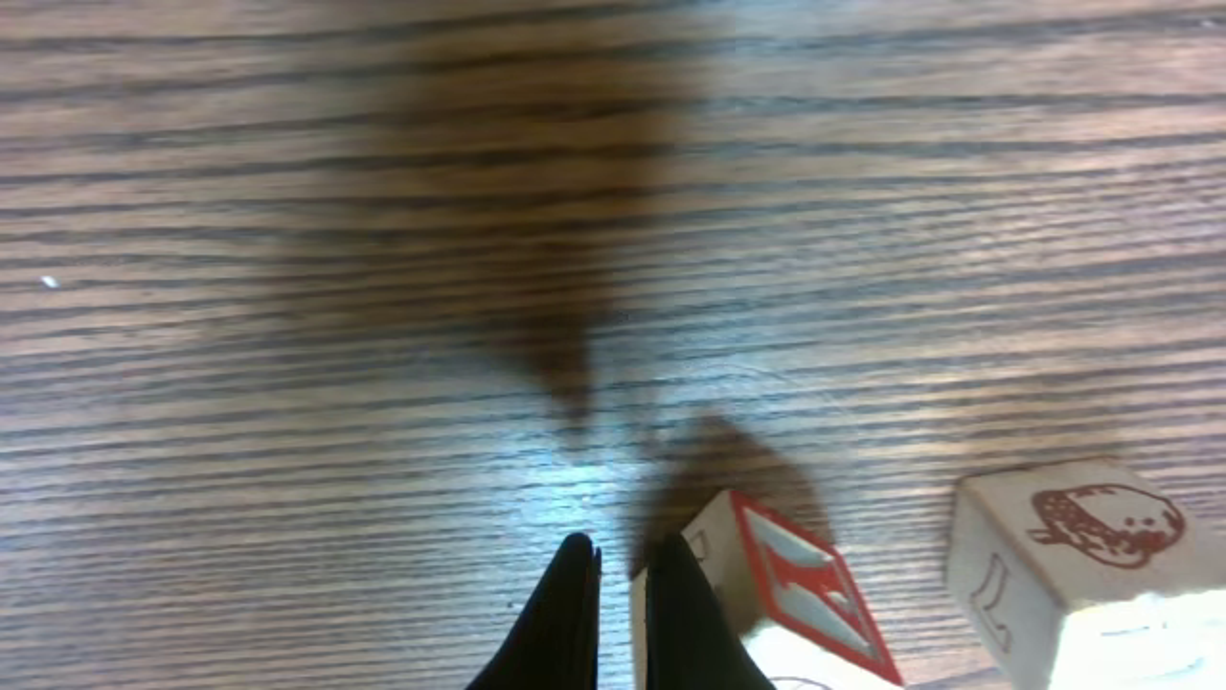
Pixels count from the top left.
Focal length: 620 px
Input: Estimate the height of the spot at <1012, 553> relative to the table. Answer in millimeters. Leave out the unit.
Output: 17
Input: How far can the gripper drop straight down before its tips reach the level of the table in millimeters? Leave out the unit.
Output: 19
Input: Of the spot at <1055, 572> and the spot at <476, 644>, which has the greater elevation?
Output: spot at <1055, 572>
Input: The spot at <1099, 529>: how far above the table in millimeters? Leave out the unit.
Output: 17
